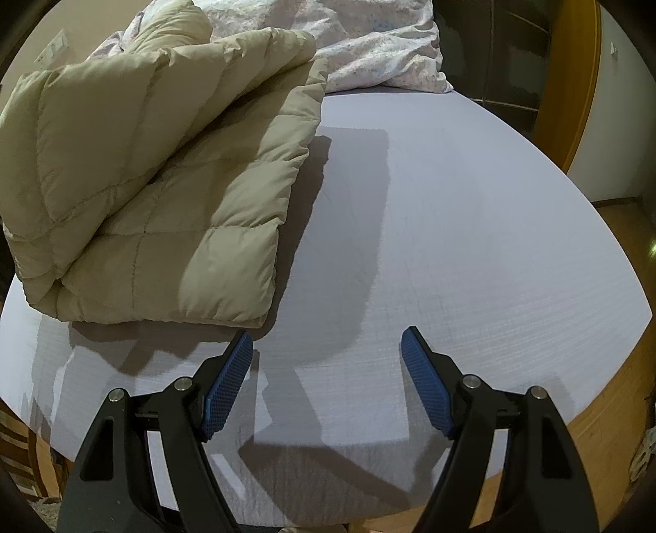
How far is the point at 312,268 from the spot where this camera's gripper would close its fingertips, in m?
0.041

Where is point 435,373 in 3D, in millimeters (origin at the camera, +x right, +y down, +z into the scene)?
(37, 37, 76)

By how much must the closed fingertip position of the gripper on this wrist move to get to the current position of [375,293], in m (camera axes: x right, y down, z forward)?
(0.025, -0.022, 0.006)

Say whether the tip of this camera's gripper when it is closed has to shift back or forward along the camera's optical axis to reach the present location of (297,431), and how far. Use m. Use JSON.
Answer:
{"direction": "back", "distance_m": 0.033}

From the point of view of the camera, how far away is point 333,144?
23.6cm

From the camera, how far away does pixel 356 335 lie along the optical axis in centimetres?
12.2

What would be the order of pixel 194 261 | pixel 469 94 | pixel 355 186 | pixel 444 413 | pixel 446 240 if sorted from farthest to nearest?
pixel 469 94, pixel 355 186, pixel 446 240, pixel 194 261, pixel 444 413

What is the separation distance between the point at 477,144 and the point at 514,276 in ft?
0.590

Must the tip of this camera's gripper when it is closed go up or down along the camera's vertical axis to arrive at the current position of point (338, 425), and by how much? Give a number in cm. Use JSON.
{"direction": "down", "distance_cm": 3.5}

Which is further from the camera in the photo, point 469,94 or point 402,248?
point 469,94

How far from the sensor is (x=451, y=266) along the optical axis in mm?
139

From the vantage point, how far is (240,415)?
102 mm

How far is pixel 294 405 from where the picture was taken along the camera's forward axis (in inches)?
4.12

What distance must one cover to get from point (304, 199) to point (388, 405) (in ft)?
0.489

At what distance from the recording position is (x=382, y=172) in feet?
0.655

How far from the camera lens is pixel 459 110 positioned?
11.58 inches

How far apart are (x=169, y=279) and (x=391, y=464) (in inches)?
5.31

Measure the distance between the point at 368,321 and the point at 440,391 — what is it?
61 mm

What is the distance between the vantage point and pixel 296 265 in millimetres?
151

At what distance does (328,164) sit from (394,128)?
10.9 cm

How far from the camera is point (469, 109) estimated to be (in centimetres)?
29.9

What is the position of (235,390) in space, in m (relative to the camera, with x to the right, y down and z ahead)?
(-0.036, 0.049, 0.087)

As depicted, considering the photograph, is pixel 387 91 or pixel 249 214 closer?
pixel 249 214

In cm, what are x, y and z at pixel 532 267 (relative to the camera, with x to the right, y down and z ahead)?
(13.9, 0.1, 13.0)

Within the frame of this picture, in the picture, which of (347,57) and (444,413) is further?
(347,57)

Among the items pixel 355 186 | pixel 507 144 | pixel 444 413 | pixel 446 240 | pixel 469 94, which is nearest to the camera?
pixel 444 413

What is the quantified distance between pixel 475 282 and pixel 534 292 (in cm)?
4.5
